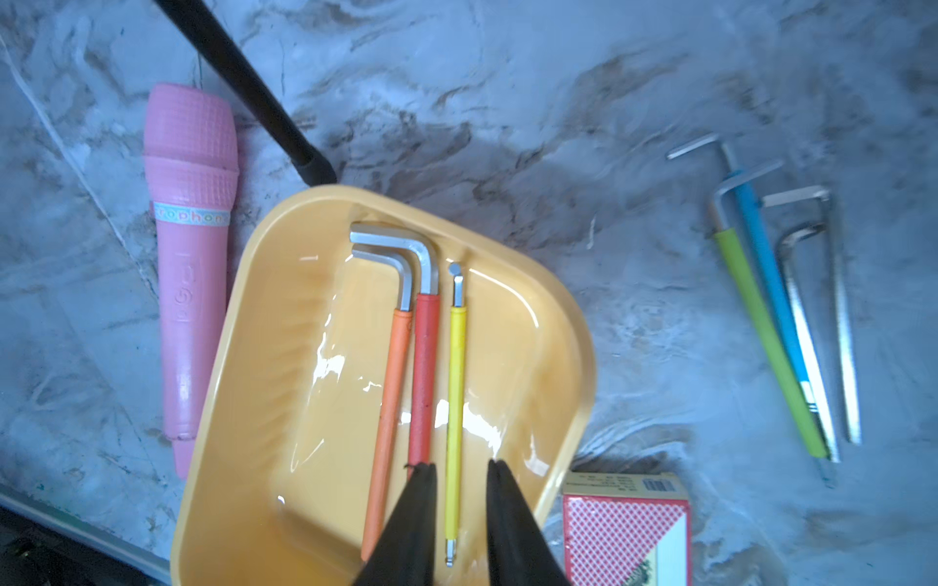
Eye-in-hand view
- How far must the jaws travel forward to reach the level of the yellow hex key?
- 10.2 cm
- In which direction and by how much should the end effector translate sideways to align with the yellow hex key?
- Left by 0.4 cm
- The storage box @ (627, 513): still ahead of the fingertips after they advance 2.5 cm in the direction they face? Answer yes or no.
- Yes
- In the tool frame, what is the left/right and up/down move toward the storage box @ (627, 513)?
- Right by 8.7 cm; down by 9.0 cm
